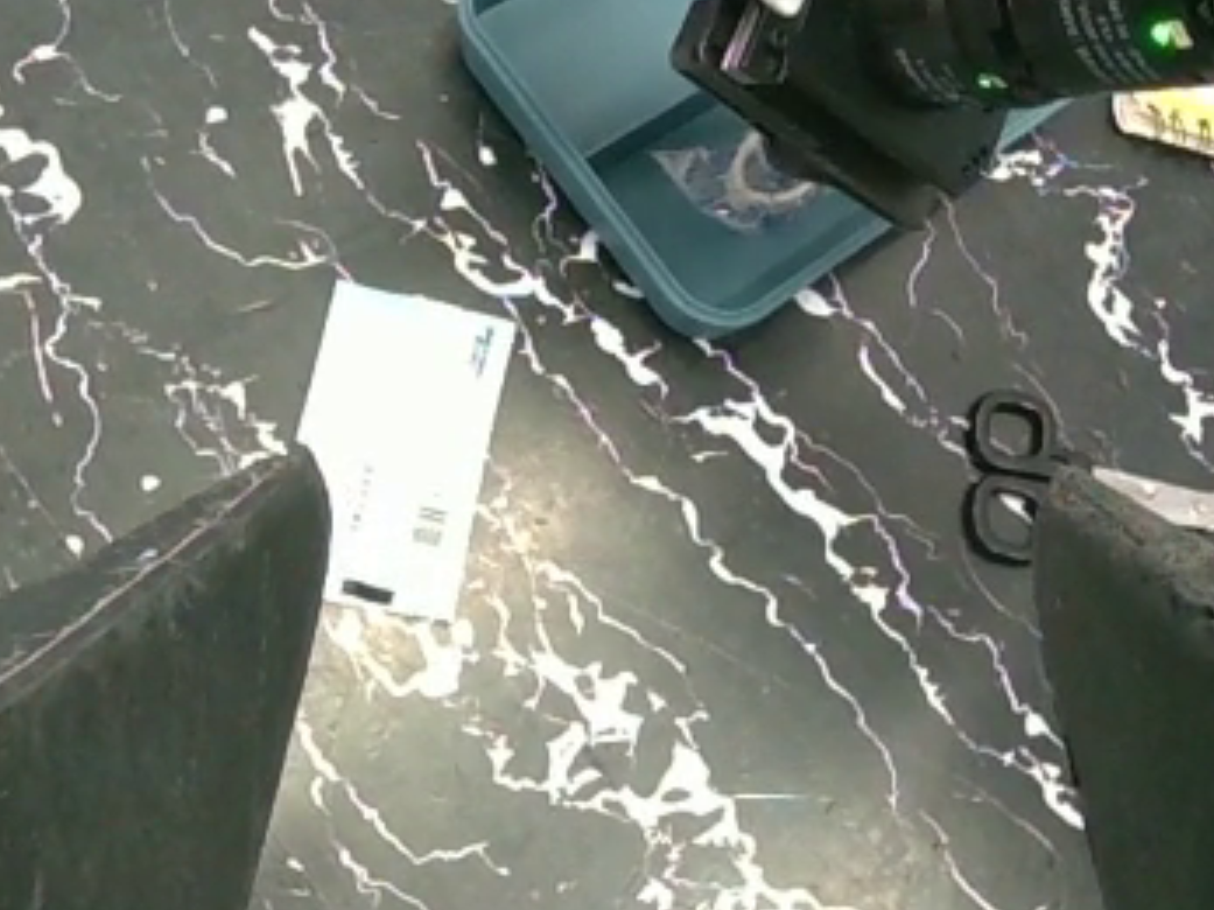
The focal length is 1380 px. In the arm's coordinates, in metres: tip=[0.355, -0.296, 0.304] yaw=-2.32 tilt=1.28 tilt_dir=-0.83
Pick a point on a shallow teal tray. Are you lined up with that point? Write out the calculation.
Shallow teal tray: pixel (568, 15)
Spot straight below the gripper: (402, 751)
Offset right in the image ≈ 0.036 m
Offset up in the image ≈ 0.258 m
Image right, in the arm's axes = (cos(yaw), sin(yaw)) = (cos(-2.32), sin(-2.32)) = (-0.681, -0.732)
Image up, in the arm's axes = (-sin(yaw), cos(yaw)) = (0.732, -0.681)
Move = offset right * image right + offset up * image up = 0.036 * (-0.681, -0.732) + 0.258 * (0.732, -0.681) = (0.164, -0.202) m
New position = tip + move = (0.355, -0.296) + (0.164, -0.202) = (0.519, -0.498) m
Length of the move = sqrt(0.164^2 + (-0.202)^2) = 0.260 m
Lined up (within 0.02 m)? 0.260 >= 0.02, so no
